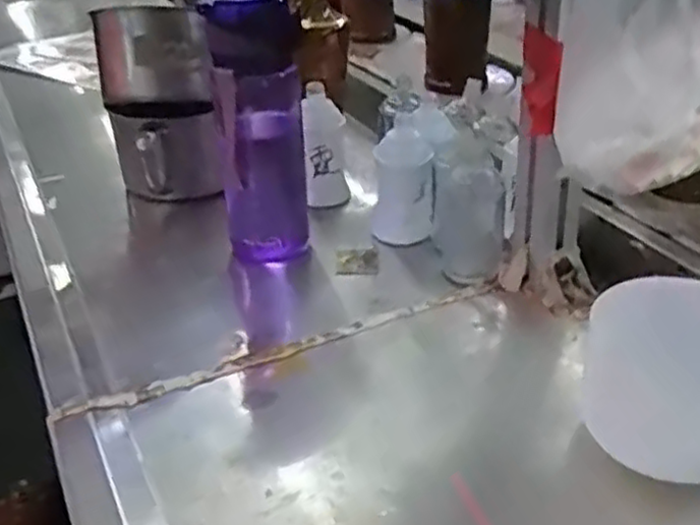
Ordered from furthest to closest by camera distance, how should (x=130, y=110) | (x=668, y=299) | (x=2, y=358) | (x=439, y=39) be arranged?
(x=2, y=358), (x=439, y=39), (x=130, y=110), (x=668, y=299)

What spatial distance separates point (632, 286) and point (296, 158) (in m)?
0.330

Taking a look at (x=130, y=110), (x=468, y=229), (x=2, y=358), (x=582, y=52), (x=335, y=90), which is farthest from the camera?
(x=2, y=358)

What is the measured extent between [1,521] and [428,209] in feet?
2.294

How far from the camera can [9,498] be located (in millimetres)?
1009

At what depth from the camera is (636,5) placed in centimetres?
37.9

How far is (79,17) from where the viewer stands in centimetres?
162.6

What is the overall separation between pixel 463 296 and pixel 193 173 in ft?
1.016

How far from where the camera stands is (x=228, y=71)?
576mm

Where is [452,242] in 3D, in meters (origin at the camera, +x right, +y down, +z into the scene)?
(0.092, -0.018, 0.650)

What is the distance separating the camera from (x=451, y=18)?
3.045 ft

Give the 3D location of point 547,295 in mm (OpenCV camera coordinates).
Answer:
(169, 28, 607)

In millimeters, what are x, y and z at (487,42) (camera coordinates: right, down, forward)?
(186, -297, 975)

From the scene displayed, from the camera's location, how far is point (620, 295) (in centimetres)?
45.6

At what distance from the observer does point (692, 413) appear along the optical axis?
407 millimetres

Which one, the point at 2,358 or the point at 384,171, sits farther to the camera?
the point at 2,358

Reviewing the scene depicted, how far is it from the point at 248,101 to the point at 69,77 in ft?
2.161

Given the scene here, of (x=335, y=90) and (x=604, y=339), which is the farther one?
(x=335, y=90)

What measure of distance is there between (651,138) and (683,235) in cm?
23.8

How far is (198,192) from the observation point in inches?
30.43

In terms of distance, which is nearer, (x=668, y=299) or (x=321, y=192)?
(x=668, y=299)

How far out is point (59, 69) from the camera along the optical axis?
1.133 m
